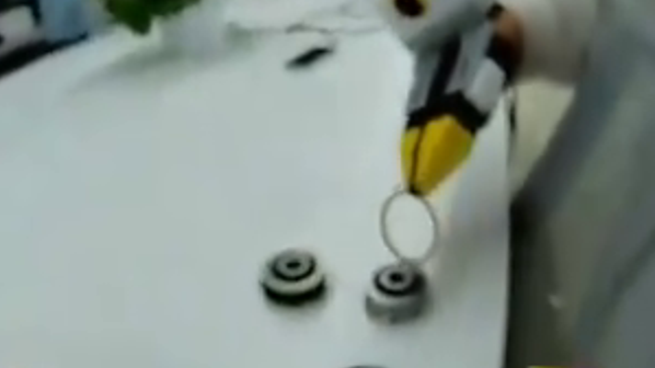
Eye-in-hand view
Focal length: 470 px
Find the true width of the small metal wheel at (292, 277). A rough figure will do. Tell me briefly.
Probably around 4 cm.
What's the range from the camera to the small metal wheel at (292, 277)? A rough figure will do. Tell me briefly.
About 29 cm.
